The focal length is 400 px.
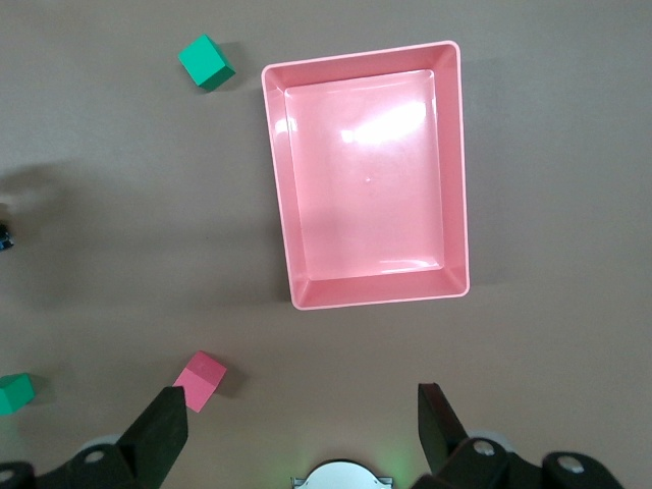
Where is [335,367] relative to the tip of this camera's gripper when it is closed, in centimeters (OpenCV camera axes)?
(2.3, 14.6, 50.5)

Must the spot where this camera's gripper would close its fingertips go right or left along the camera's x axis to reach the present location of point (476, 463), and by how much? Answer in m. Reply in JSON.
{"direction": "right", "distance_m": 0.048}

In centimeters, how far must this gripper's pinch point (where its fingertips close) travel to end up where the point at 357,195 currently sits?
45.9

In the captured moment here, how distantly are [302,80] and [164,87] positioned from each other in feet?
0.686

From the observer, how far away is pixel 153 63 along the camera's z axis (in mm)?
570

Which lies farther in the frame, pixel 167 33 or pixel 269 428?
pixel 269 428

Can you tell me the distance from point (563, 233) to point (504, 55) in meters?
0.273

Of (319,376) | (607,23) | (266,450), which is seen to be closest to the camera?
(607,23)

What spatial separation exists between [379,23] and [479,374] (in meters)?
0.563

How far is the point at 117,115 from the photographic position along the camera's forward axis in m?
0.591

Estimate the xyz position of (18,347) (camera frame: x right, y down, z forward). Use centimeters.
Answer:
(-55.6, 18.3, 70.1)

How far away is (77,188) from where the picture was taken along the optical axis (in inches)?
24.52

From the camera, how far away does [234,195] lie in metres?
0.610

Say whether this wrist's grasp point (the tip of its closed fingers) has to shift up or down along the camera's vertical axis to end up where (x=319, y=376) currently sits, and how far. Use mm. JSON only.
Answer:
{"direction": "down", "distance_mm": 164}

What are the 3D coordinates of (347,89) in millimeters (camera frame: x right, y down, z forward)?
(28, -224, 562)

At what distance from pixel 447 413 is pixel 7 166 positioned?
2.496ft

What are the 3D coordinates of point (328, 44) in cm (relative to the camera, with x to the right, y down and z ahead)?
(0.0, -28.2, 54.9)

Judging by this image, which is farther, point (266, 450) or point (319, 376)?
point (266, 450)

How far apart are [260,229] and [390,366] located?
314 mm

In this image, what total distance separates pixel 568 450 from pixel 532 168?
19.54 inches

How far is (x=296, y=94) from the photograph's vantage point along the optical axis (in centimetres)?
56.9

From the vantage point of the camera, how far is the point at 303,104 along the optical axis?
0.571m

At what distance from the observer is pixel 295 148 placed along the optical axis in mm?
589

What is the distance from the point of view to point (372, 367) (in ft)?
2.181

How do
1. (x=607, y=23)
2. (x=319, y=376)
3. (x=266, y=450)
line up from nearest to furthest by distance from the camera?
1. (x=607, y=23)
2. (x=319, y=376)
3. (x=266, y=450)

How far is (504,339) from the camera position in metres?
0.637

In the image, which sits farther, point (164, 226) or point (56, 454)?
point (56, 454)
